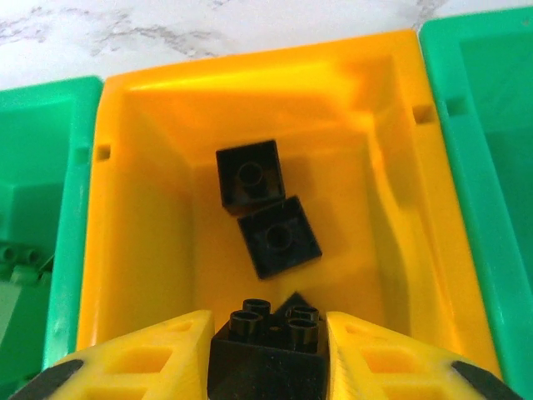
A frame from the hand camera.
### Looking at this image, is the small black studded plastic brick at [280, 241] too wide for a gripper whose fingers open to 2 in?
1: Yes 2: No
2

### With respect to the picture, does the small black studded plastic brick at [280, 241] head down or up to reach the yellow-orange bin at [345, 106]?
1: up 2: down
1

